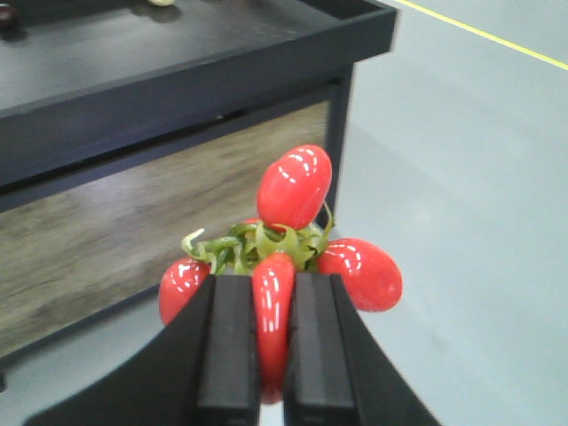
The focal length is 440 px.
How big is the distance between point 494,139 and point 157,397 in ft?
7.031

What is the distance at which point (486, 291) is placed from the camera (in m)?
1.355

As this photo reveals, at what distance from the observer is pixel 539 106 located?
7.075 ft

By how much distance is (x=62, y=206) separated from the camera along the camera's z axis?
2.894 feet

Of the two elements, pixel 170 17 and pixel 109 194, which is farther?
pixel 170 17

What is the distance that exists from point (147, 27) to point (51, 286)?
2.159ft

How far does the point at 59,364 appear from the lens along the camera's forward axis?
3.684 ft

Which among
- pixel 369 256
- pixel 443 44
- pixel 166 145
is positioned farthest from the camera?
pixel 443 44

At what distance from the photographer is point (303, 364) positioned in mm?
89

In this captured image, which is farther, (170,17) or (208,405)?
(170,17)

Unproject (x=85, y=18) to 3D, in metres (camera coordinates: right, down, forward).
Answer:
(-0.486, -0.464, 1.158)

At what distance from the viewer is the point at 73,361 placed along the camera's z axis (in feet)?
3.696

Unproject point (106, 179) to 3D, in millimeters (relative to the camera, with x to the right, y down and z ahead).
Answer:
(-335, -31, 898)

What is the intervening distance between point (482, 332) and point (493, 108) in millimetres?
1294

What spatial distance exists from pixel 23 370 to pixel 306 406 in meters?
1.271

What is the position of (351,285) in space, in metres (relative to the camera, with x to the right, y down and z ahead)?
(0.026, 0.030, 0.145)

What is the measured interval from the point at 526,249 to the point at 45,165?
1.450m

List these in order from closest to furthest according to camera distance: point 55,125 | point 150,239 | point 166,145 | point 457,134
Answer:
1. point 55,125
2. point 166,145
3. point 150,239
4. point 457,134

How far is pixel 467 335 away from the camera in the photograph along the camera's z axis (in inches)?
49.20

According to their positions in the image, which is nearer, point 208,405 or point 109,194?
point 208,405

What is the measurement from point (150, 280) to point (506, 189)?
1.366 meters

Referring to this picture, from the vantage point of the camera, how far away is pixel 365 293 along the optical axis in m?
0.145

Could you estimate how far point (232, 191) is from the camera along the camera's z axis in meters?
1.107
